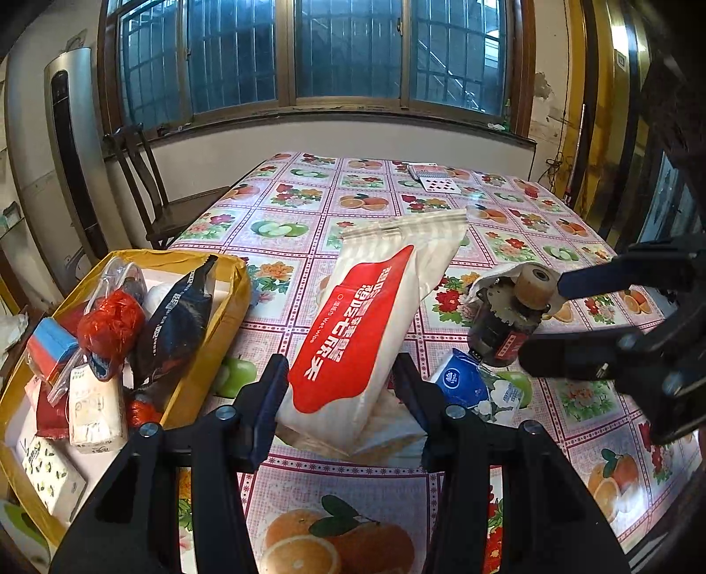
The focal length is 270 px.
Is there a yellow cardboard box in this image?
Yes.
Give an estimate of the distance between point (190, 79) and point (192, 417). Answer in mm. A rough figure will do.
1845
